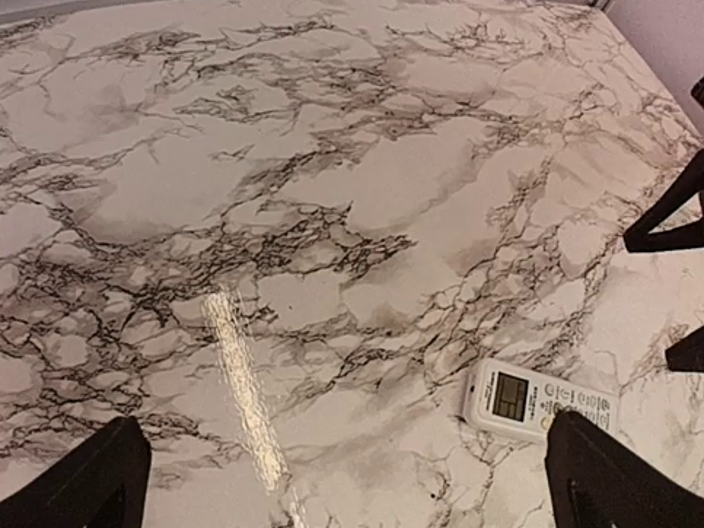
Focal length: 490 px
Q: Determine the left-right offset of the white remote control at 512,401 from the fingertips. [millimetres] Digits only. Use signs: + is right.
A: 113
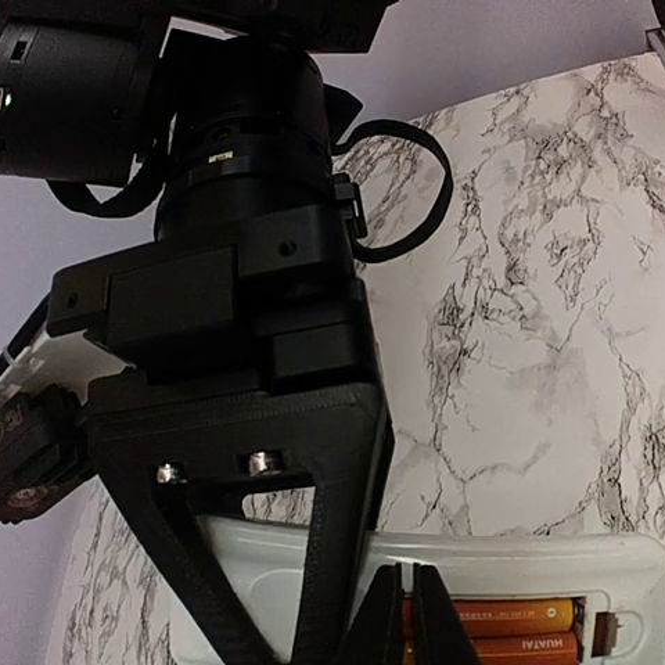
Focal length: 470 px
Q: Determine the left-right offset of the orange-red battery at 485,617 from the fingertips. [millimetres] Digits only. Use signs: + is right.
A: 18
